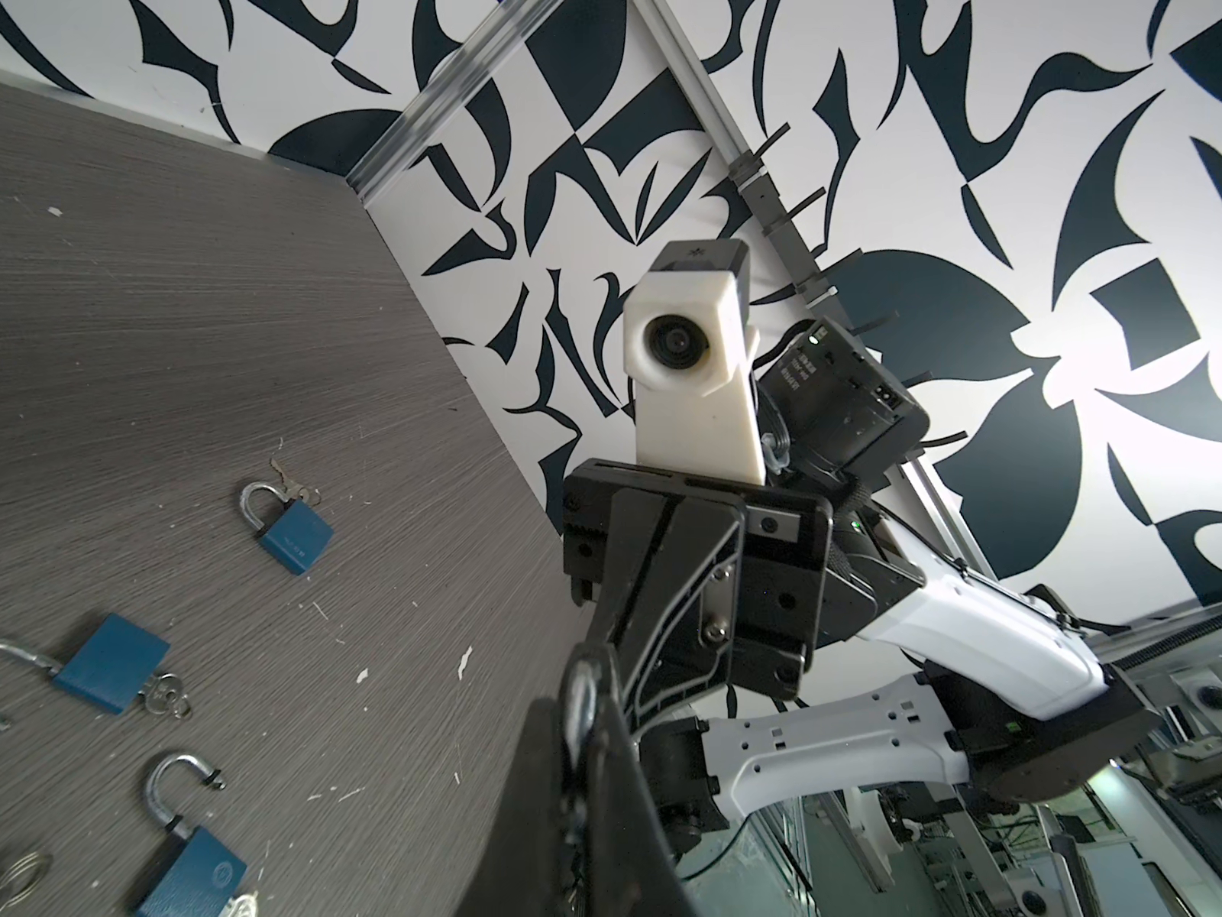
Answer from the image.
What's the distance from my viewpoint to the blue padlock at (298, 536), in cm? 39.0cm.
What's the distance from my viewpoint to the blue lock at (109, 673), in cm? 26.7cm.
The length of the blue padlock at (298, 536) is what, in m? 0.074m.
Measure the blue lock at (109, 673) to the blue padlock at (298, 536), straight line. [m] 0.135m.
